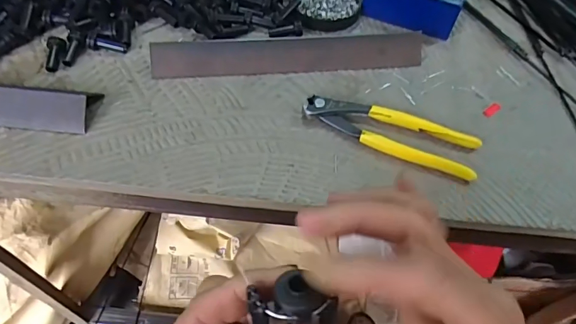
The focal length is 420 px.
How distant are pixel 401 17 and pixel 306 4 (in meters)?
0.114

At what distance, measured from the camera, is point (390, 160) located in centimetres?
38.1

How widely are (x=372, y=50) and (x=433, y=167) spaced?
15.0 centimetres

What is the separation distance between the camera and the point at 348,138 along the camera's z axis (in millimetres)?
393

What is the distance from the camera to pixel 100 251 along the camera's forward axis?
2.837 feet

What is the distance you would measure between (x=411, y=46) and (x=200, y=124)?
0.241 metres

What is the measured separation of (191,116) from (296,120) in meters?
0.100

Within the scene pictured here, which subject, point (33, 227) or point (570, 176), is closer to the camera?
point (570, 176)

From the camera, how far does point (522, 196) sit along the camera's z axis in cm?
36.8

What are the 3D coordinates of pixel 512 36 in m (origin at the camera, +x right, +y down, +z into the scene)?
(0.268, -0.150, 0.501)

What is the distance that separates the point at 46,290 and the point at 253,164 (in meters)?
0.656

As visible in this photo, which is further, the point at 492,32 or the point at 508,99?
the point at 492,32

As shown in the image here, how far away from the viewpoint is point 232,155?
0.373 meters

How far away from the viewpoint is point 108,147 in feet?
1.219

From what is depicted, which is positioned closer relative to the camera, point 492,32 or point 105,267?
point 492,32

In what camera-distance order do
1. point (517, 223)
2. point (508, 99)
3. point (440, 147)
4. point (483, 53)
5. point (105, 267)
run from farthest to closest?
1. point (105, 267)
2. point (483, 53)
3. point (508, 99)
4. point (440, 147)
5. point (517, 223)

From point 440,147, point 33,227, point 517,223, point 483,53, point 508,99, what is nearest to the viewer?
point 517,223

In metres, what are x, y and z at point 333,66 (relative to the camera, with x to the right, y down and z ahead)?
(0.049, -0.102, 0.447)

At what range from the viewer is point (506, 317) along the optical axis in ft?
0.519

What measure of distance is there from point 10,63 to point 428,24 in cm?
45.4

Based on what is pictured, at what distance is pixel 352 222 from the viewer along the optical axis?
0.169m

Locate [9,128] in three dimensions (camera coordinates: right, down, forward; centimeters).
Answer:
(-25.2, -3.1, 37.9)

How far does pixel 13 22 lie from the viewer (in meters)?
0.441
